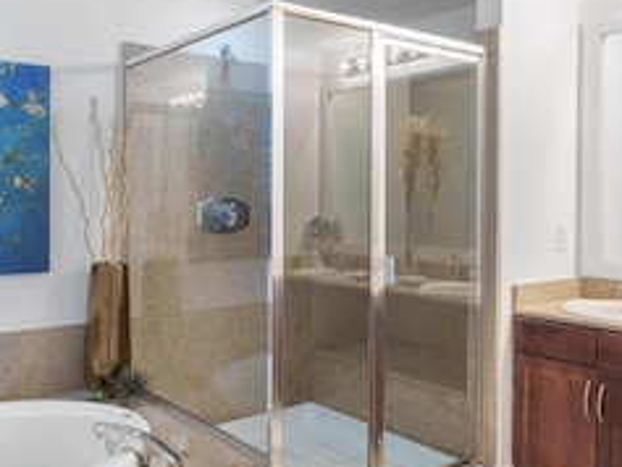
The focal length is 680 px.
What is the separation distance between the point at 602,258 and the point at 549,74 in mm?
862

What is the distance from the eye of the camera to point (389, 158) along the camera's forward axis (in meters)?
2.78

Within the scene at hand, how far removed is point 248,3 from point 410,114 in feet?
3.76

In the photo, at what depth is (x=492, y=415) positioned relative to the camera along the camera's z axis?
2924 mm

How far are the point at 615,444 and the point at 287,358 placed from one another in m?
1.33

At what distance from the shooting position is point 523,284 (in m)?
3.01

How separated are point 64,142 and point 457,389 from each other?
2004 mm

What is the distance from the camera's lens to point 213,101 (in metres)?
2.69

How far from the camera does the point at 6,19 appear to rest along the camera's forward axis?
2718mm

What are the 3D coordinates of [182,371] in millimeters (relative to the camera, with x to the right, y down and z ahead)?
(-546, 591, 2764)

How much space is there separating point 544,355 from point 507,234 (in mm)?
532

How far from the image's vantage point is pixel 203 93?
2.75 m

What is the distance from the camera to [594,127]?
10.6 ft

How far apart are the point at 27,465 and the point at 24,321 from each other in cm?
66

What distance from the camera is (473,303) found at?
2.98m

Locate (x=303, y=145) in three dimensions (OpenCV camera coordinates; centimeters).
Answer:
(-4, -30, 253)

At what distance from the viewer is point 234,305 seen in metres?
2.61

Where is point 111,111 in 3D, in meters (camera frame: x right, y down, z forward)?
(-0.88, -0.51, 2.97)
